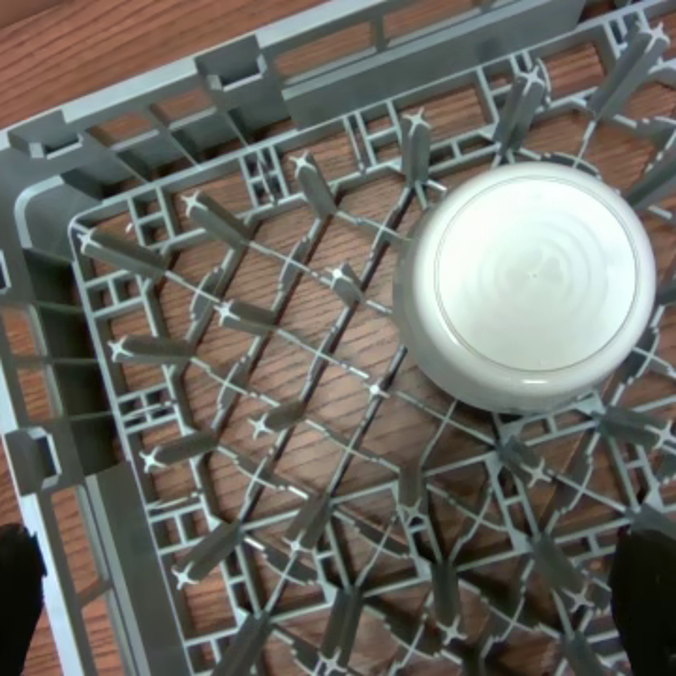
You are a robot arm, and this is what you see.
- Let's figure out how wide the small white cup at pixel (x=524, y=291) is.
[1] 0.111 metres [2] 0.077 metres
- [1] 0.111 metres
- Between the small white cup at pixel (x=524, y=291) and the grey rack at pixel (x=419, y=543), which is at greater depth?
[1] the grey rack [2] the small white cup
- [1] the grey rack
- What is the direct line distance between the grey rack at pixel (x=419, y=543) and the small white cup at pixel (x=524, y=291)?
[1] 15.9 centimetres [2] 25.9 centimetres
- [1] 15.9 centimetres
